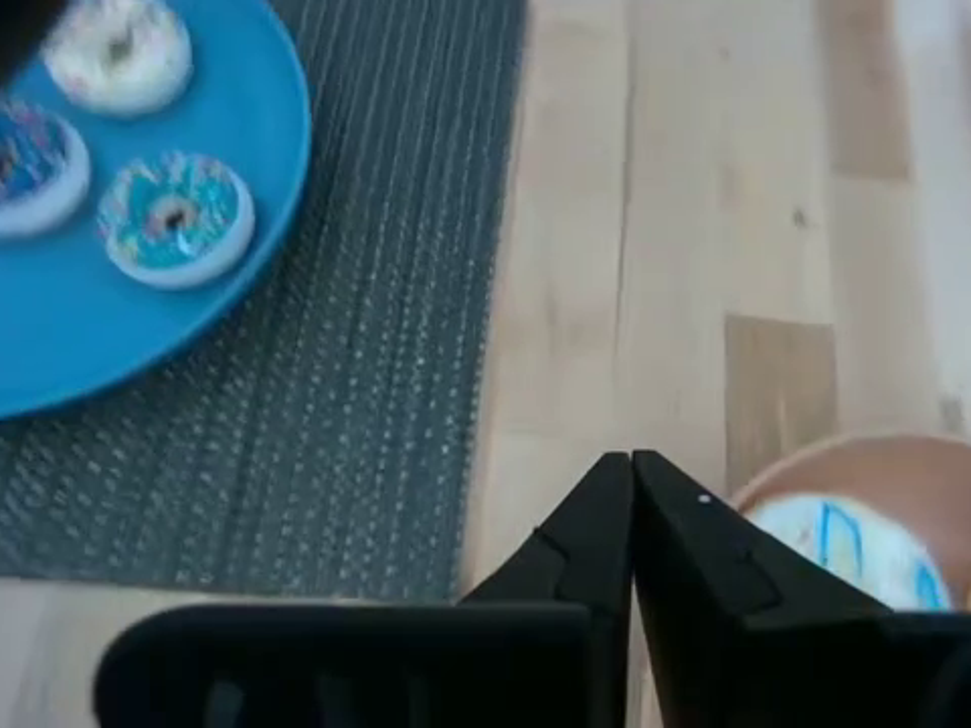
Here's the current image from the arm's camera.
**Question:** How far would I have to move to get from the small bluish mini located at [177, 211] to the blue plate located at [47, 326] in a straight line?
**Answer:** 2.3 inches.

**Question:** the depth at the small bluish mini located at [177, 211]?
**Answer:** 8.8 inches.

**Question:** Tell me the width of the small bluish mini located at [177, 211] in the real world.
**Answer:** 2.0 inches.

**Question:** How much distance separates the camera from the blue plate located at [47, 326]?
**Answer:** 8.8 inches.

